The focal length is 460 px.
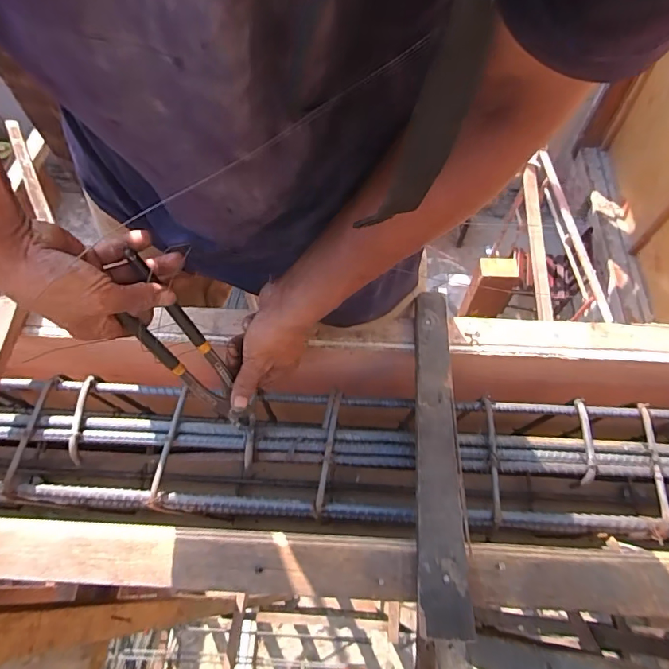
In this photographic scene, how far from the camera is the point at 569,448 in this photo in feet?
1.695

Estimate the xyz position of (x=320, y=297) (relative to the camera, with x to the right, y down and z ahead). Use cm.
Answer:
(-1.2, -3.2, 40.4)

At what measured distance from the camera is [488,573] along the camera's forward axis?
0.439 metres

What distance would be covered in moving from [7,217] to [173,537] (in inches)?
12.60

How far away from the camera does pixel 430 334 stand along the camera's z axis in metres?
0.517

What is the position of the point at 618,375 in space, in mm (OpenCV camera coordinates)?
(328, 48, 531)

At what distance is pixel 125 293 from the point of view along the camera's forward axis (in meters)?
0.382

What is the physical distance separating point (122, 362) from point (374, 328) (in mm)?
360

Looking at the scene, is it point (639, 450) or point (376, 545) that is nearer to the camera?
point (376, 545)

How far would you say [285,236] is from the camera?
1.379 feet

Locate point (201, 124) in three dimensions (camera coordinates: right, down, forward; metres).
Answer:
(-0.061, -0.097, 0.213)

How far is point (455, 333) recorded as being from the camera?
1.756 ft

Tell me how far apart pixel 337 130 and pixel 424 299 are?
10.16 inches

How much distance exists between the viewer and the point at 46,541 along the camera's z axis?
46.1 cm

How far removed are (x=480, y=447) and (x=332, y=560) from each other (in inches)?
8.01

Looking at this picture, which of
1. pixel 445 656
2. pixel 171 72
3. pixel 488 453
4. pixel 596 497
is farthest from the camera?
pixel 596 497

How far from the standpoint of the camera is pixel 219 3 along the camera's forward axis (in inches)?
6.24

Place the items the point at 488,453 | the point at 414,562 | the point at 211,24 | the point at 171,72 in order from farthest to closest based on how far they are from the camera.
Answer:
1. the point at 488,453
2. the point at 414,562
3. the point at 171,72
4. the point at 211,24

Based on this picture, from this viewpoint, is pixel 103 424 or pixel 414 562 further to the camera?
pixel 103 424

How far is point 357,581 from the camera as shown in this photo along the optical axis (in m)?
0.438

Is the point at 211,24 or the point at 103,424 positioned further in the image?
the point at 103,424

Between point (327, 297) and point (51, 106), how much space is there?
0.479 metres

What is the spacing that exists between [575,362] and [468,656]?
49.3cm
